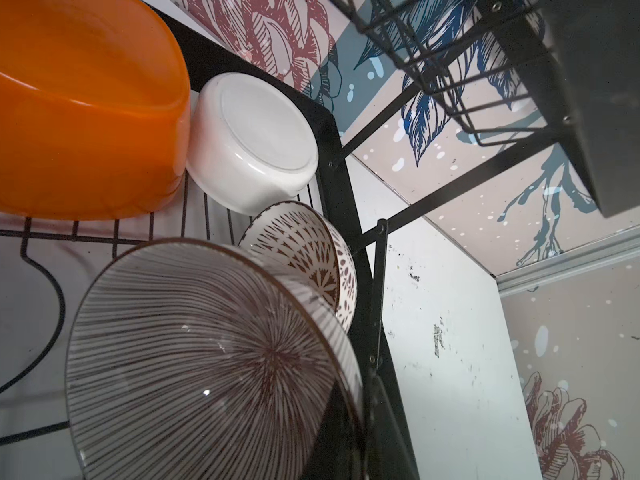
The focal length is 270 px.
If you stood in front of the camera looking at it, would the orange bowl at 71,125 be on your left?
no

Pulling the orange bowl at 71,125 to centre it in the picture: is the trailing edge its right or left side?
left

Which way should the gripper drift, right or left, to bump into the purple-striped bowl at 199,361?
left

